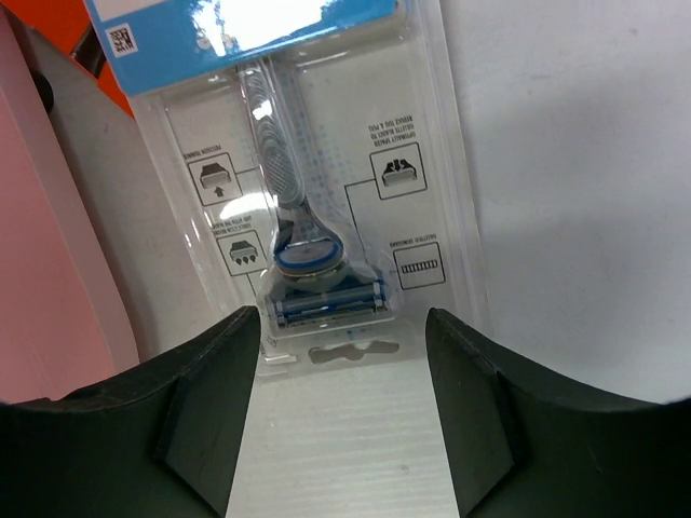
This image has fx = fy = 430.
true distance the point at column 129, row 52 to the point at column 565, row 325: 6 inches
the point at column 565, row 325 observed depth: 6 inches
the point at column 501, row 43 ↔ the point at column 152, row 205 distance: 6 inches
viewer distance to the point at column 129, row 52: 5 inches
the point at column 140, row 58 distance to camera: 5 inches
d(the point at column 598, row 18, the point at column 140, row 58): 5 inches
the point at column 598, row 18 depth value: 5 inches
depth order the point at column 152, row 205 vs the point at column 445, row 391 - farther: the point at column 152, row 205
